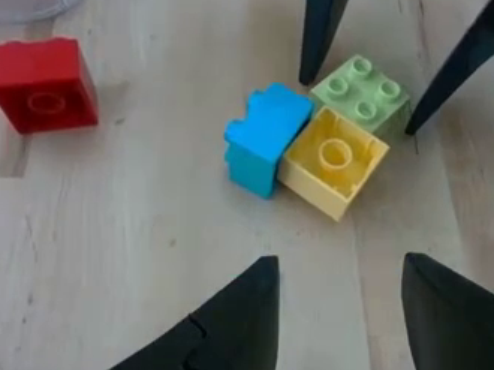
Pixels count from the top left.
1. Viewing this photo on a small screen that starts at the top and scrolls down, which of the yellow-and-blue block at (258, 137) or the red block at (38, 77) comes into view last?
A) the yellow-and-blue block B) the red block
A
2. Excluding the object nearer the right edge of the view, which one remains, the yellow-and-blue block at (258, 137) or the red block at (38, 77)?
A) the red block B) the yellow-and-blue block
A
3. If this image were split down the middle into two tiles, which tile would lack the red block at (38, 77), right or left?
A) right B) left
A
